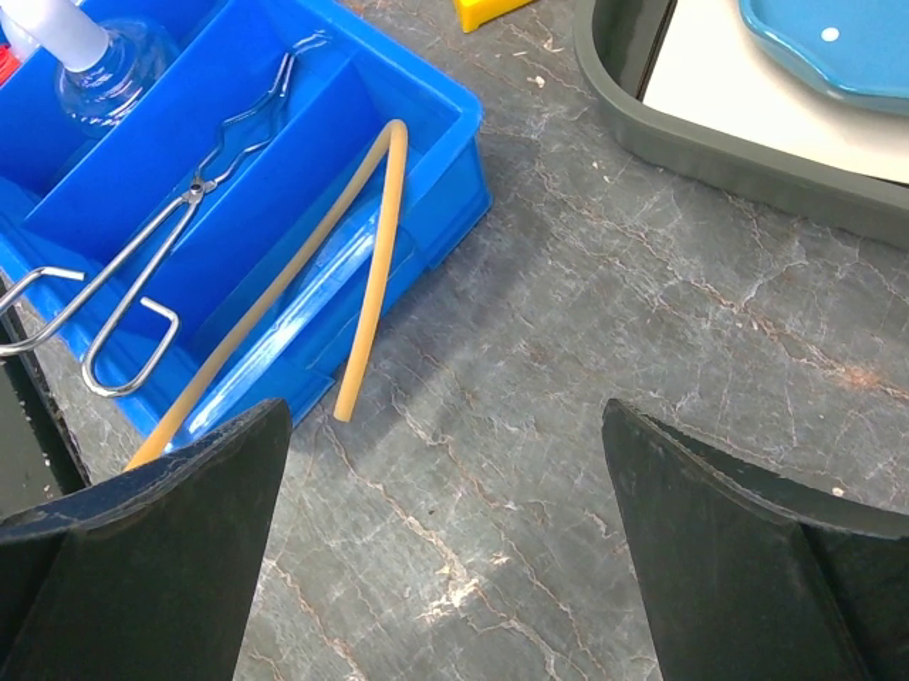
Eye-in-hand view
### Sideways, where's the tubing at (392, 138) compared to the fingertips?
23 mm left.

### fingertips to the tubing at (392, 138), forward component along the approach axis only?
142 mm.

